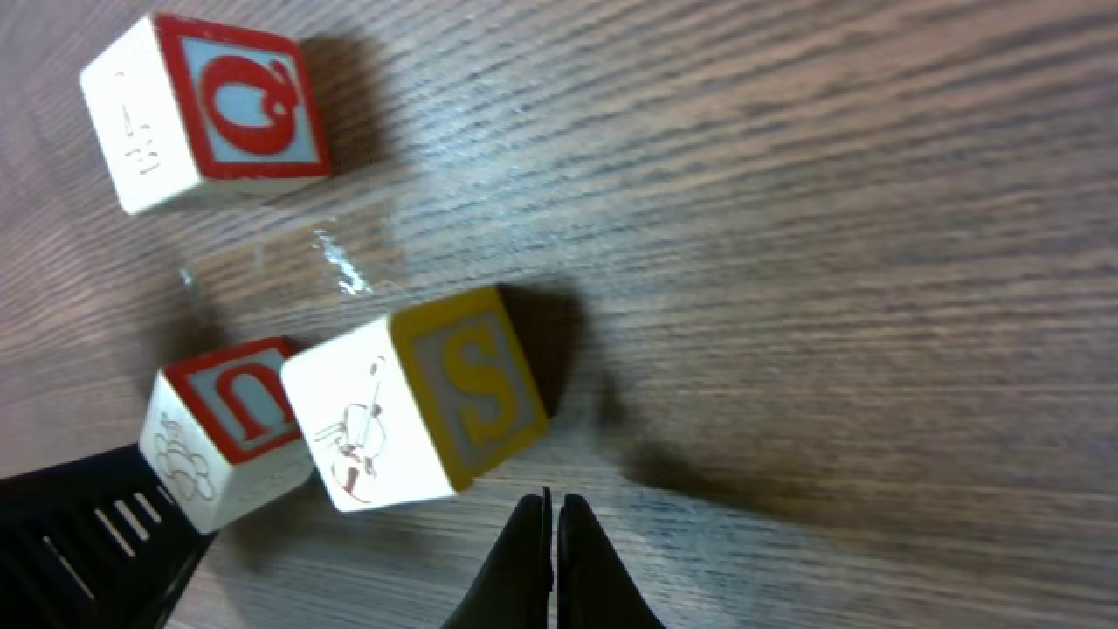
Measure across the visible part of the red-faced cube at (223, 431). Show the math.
Real span ≈ 3.8 cm
Edge pixels: (204, 357), (245, 512)
Apparent span = √((245 - 204)² + (512 - 357)²) = 160 px
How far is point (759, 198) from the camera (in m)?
0.082
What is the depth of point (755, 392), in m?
0.088
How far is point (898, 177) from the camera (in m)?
0.072
